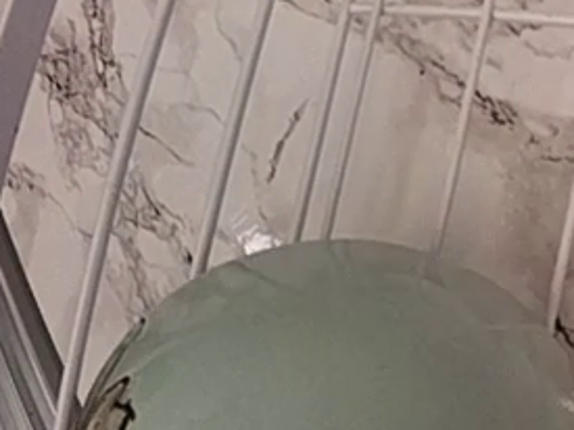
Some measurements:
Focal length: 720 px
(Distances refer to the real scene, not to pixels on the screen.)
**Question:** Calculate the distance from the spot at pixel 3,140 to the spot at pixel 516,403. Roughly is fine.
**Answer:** I'd say 10 centimetres.

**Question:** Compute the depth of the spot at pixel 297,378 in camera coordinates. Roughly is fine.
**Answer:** The spot at pixel 297,378 sits about 10 centimetres away.

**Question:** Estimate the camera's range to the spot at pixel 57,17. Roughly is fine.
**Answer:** 30 centimetres, roughly.

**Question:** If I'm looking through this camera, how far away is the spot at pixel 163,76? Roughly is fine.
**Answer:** That's 26 centimetres.

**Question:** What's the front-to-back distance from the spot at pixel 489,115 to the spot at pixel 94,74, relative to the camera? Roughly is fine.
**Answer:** Close to 9 centimetres.

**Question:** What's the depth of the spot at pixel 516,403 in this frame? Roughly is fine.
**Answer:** 11 centimetres or so.

